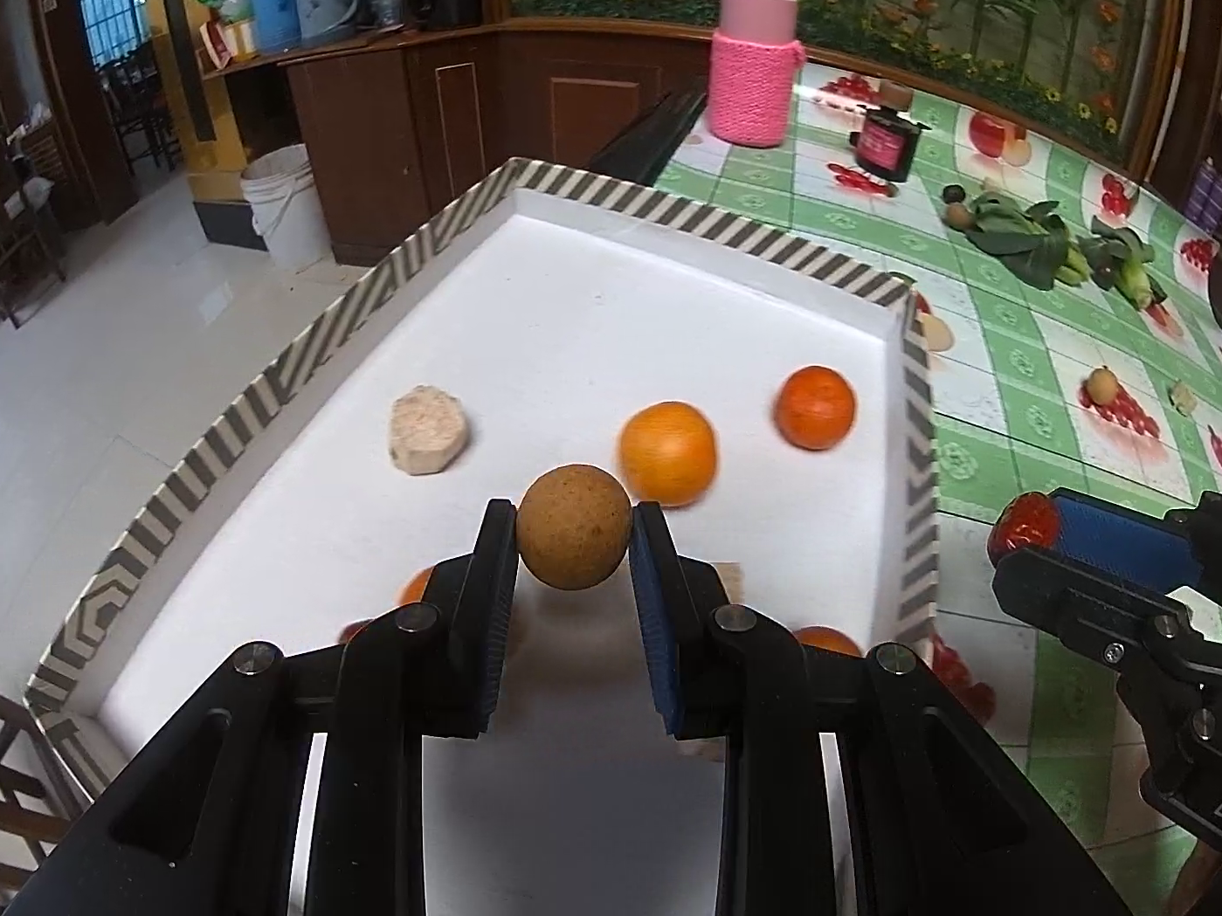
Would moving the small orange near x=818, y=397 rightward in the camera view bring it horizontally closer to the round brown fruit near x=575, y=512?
no
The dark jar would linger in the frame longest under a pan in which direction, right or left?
right
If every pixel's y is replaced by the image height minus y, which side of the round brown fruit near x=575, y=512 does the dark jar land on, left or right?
right
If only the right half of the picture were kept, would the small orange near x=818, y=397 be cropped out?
no
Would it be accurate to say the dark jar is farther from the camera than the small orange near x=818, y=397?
yes
